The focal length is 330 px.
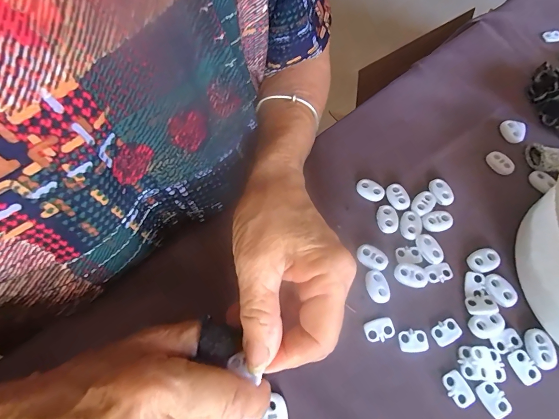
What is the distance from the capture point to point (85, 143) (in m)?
0.157

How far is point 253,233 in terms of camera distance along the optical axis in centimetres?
17.7

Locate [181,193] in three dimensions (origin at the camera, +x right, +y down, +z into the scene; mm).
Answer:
(-64, -11, 222)

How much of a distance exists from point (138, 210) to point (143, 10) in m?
0.113

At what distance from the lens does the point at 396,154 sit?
0.922 feet

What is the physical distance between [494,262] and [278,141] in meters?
0.171

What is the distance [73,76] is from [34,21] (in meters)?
0.022

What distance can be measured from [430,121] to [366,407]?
0.789 feet

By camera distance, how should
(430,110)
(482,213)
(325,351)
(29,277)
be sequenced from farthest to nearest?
(430,110)
(482,213)
(29,277)
(325,351)

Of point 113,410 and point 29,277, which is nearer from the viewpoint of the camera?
point 113,410

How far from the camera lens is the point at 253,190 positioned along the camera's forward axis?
0.194m

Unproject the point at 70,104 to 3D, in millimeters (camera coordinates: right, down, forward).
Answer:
(-89, -45, 144)

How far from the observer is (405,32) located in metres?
1.499

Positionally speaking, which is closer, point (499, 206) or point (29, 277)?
point (29, 277)

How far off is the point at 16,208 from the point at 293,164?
0.475 feet

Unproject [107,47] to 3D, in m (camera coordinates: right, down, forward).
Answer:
(-0.074, -0.071, 0.145)

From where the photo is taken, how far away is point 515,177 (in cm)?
26.0

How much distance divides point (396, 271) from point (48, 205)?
0.686 feet

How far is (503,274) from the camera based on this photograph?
22.2 cm

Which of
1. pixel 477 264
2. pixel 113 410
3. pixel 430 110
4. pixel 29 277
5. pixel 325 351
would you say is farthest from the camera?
pixel 430 110

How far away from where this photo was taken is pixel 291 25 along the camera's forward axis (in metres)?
0.239

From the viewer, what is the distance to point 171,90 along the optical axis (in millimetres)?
177

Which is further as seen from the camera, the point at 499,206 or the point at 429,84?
the point at 429,84
